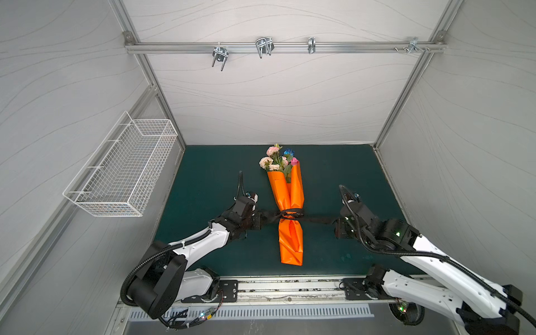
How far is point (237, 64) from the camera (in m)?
0.889
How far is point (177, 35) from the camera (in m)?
0.813
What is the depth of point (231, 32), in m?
0.799
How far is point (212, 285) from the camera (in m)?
0.655
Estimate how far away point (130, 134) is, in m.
0.765
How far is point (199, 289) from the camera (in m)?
0.602
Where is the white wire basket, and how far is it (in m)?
(120, 178), 0.696 m
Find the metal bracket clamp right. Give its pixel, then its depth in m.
(413, 45), 0.783 m
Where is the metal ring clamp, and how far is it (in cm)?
(311, 48), 79.8 cm
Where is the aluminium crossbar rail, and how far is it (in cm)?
(131, 47), 78.7 cm
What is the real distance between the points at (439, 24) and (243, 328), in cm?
132.4
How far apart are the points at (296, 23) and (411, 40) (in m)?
0.441
